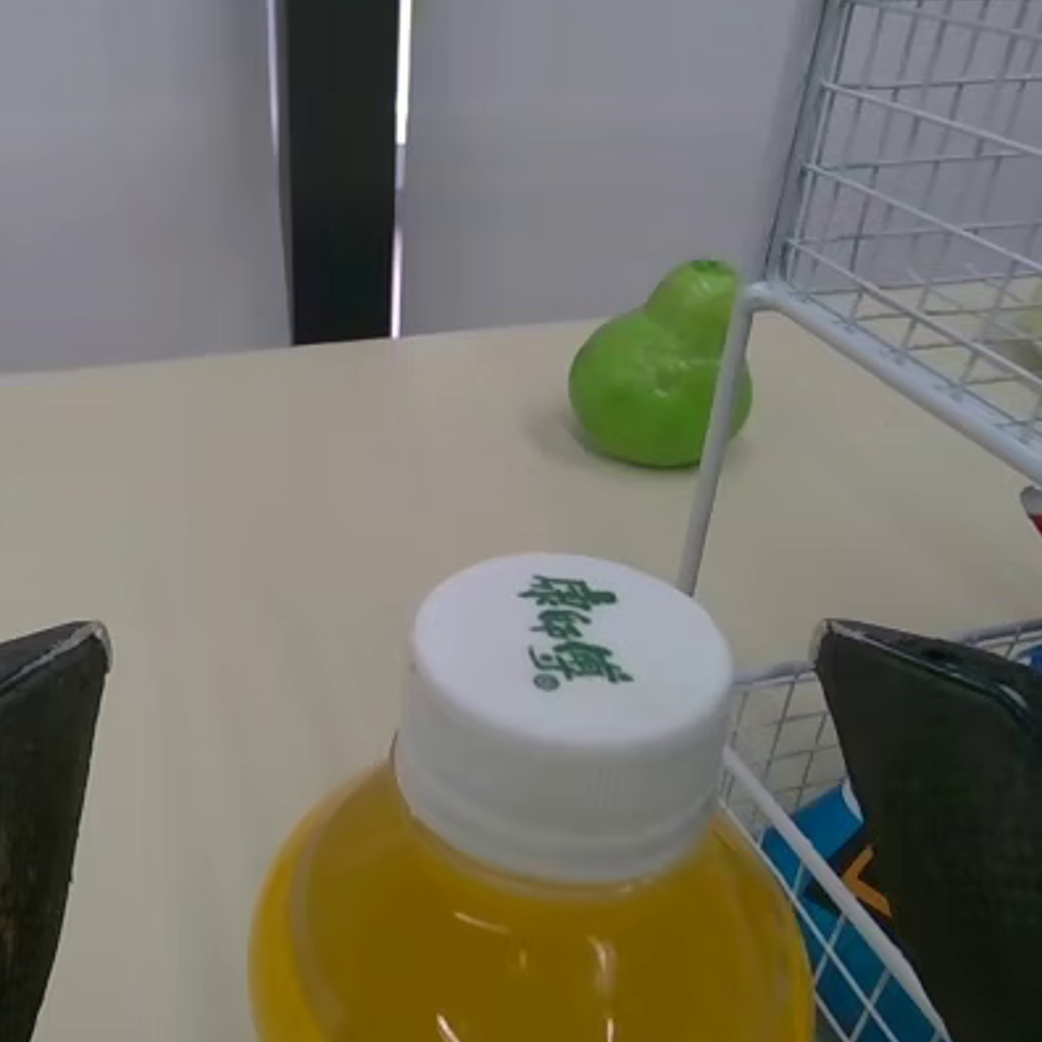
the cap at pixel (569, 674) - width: 26 millimetres
